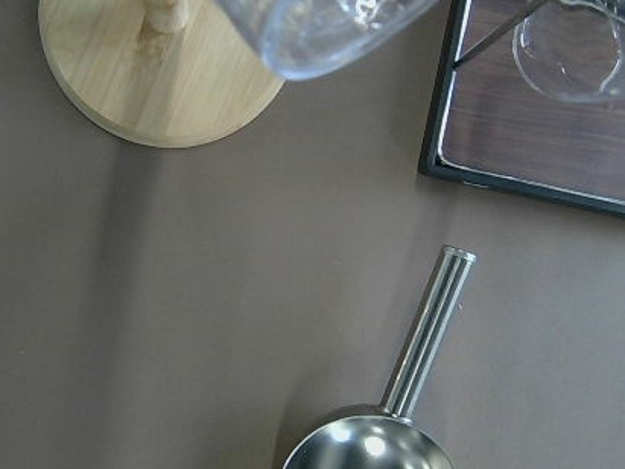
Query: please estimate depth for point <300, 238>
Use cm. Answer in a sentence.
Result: The z-distance from the camera to point <300, 238> is 41.6 cm.
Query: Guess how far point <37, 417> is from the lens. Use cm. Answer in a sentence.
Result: The camera sees point <37, 417> at a depth of 38.7 cm.
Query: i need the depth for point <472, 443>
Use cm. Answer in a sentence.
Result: Judging by eye, point <472, 443> is 42.2 cm from the camera.
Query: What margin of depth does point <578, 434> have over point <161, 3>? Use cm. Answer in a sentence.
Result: The depth gap between point <161, 3> and the farther point <578, 434> is 7.2 cm.
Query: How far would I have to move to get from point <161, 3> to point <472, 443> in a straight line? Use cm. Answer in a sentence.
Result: From point <161, 3> to point <472, 443> it is 30.3 cm.
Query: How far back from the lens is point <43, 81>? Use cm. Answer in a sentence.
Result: The distance from the camera to point <43, 81> is 40.0 cm.
